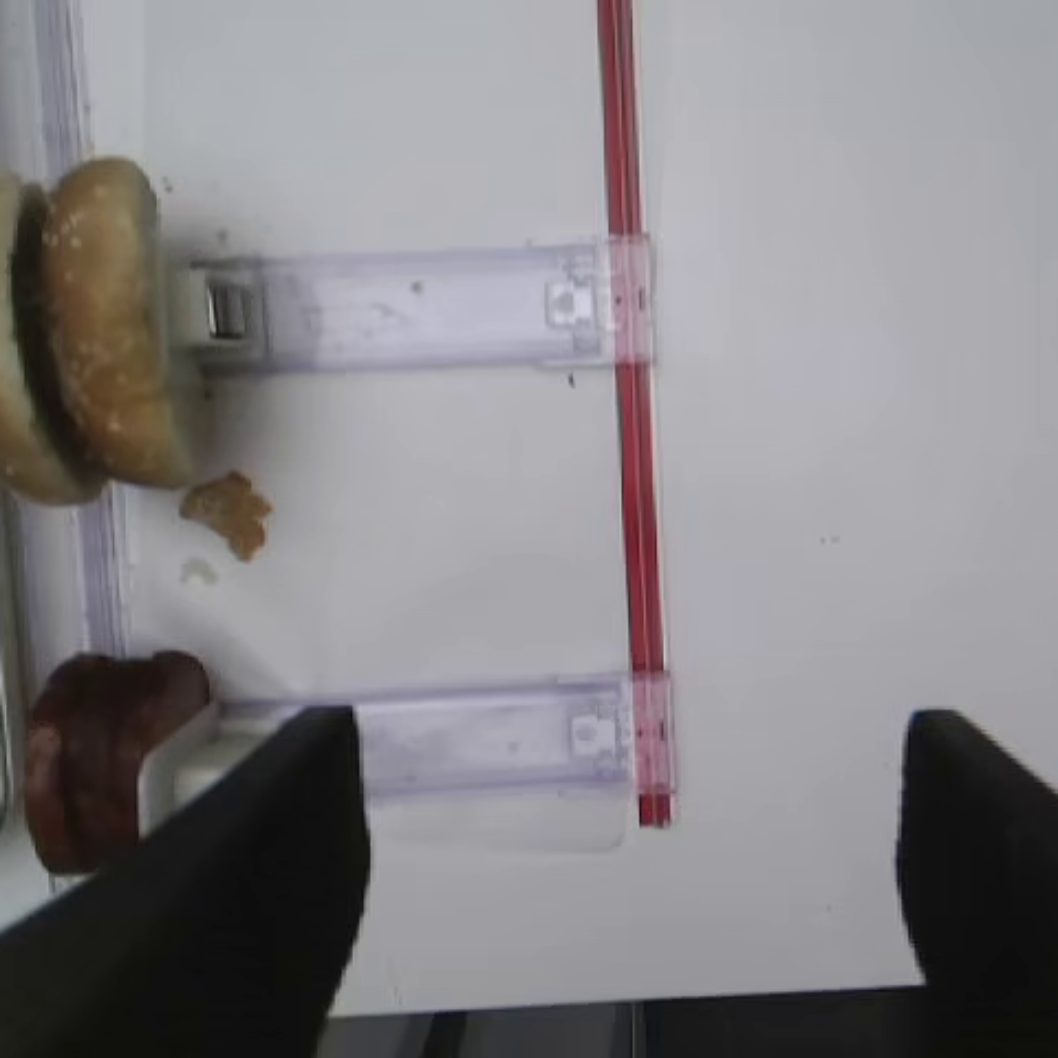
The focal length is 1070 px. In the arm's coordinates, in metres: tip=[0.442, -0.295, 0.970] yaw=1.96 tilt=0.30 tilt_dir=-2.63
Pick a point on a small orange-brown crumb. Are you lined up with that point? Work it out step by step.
Small orange-brown crumb: pixel (223, 505)
Spot straight below the gripper: (654, 549)
Error right in the picture ~ -0.130 m
Error up in the picture ~ 0.012 m
Picture right, in the arm's axes = (cos(yaw), sin(yaw)) = (cos(1.96), sin(1.96)) = (-0.379, 0.925)
Picture up, in the arm's axes = (-sin(yaw), cos(yaw)) = (-0.925, -0.379)
Move = error right * picture right + error up * picture up = -0.130 * (-0.379, 0.925) + 0.012 * (-0.925, -0.379) = (0.038, -0.125) m
New position = tip + move = (0.442, -0.295) + (0.038, -0.125) = (0.480, -0.420) m
Distance to move = sqrt(0.038**2 + (-0.125)**2) = 0.131 m
Lined up (within 0.02 m)? 0.131 >= 0.02, so no
